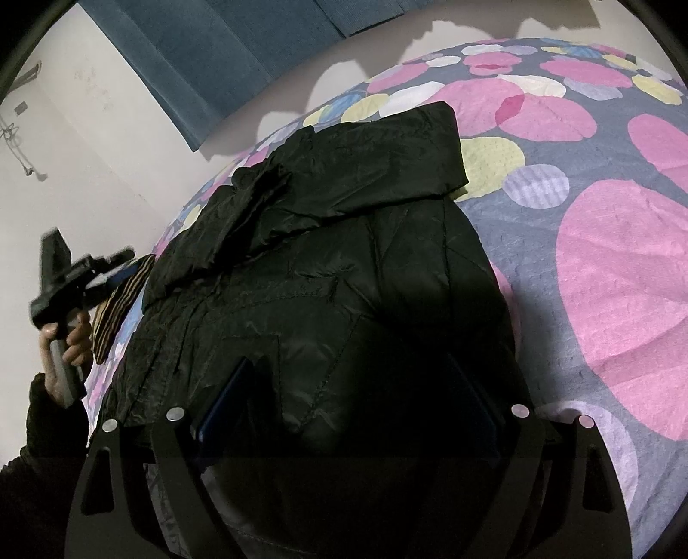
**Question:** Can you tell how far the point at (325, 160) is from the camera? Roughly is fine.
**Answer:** approximately 26 centimetres

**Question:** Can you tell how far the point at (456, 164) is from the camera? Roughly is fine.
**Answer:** approximately 15 centimetres

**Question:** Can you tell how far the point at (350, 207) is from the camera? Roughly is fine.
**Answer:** approximately 18 centimetres

